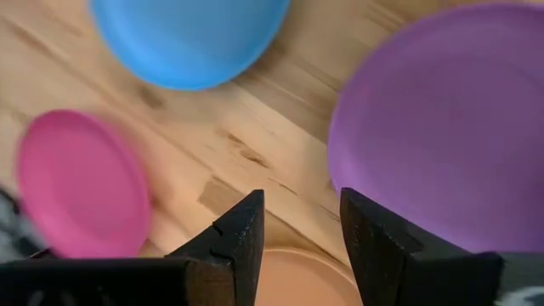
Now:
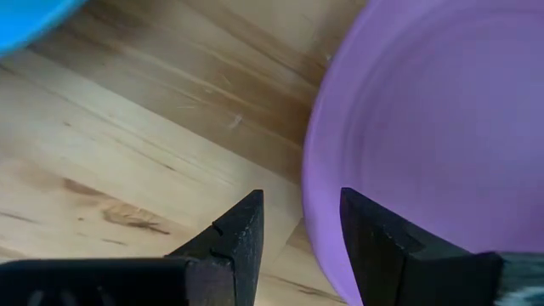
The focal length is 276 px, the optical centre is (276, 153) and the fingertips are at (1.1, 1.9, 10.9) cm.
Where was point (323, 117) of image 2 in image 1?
[343, 107]
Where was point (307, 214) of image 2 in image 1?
[332, 175]
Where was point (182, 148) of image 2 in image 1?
[280, 125]
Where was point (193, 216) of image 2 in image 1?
[278, 160]
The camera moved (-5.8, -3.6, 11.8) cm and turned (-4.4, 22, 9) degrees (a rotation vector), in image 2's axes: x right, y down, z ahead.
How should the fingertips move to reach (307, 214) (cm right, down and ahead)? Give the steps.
Same point in image 1: (332, 175)
Lens distortion: small
Without the rotation = (332, 175) rotated by (4.4, -22, -9) degrees = (226, 153)
Disparity in x = 226 - 307 = -81 px
Pixels from centre = 226 - 276 = -50 px
Depth = (focal length * move right - pixels from centre * move ahead) / disparity = (276 * (-5.8) - (-50) * 11.8) / (-81) = (-1600.8 - (-590)) / (-81) = -1010.8 / (-81) = 12.5 cm
Right of the camera = (x - centre x) * depth / focal length = (307 - 276) * 12.5 / 276 = 1.4 cm
Down from the camera = (y - centre y) * depth / focal length = (214 - 153) * 12.5 / 276 = 2.8 cm
From the fingertips = (right, down, depth) - fingertips = (1.4, 2.8, 12.5) - (1.1, 1.9, 10.9) = (0.3, 0.9, 1.6) cm
Would the fingertips close on that exact spot? maybe
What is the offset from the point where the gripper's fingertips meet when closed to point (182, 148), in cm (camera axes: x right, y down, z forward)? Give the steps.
Same point in image 1: (280, 125)
Lens distortion: small
Without the rotation = (280, 125) rotated by (4.4, -22, -9) degrees = (162, 109)
Disparity in y = 109 - 148 = -39 px
Pixels from centre = 109 - 153 = -44 px
Depth = (focal length * move down - pixels from centre * move ahead) / disparity = (276 * (-3.6) - (-44) * 11.8) / (-39) = (-993.6 - (-519.2)) / (-39) = -474.4 / (-39) = 12.2 cm
Right of the camera = (x - centre x) * depth / focal length = (182 - 276) * 12.2 / 276 = -4.2 cm
Down from the camera = (y - centre y) * depth / focal length = (148 - 153) * 12.2 / 276 = -0.2 cm
From the fingertips = (right, down, depth) - fingertips = (-4.2, -0.2, 12.2) - (1.1, 1.9, 10.9) = (-5.3, -2.1, 1.3) cm
Would the fingertips close on that exact spot? no
